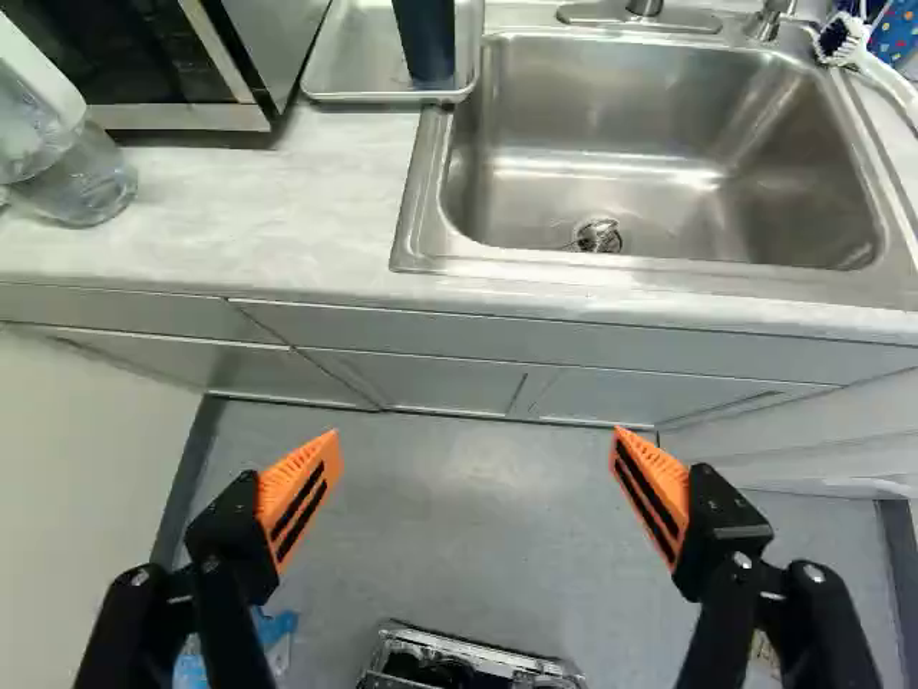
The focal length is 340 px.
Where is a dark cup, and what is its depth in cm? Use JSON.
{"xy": [426, 33], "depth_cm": 42.8}
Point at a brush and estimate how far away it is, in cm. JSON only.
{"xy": [841, 39], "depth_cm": 45.5}
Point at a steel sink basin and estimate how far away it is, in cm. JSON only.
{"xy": [618, 128], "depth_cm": 63.4}
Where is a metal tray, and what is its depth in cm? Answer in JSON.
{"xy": [337, 65], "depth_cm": 48.0}
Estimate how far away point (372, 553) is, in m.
1.04
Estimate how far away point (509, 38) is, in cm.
53.0
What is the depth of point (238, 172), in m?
0.43
